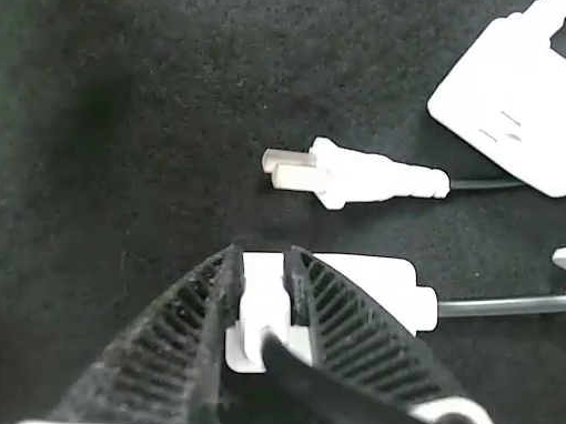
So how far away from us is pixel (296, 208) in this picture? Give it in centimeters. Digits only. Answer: 14.2
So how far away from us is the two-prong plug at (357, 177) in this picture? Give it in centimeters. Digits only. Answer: 12.9
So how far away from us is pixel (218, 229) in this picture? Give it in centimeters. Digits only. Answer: 14.1
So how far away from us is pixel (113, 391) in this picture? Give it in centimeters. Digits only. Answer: 8.6
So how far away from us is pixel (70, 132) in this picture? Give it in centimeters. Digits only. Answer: 14.0
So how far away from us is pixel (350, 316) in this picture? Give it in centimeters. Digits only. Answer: 10.4
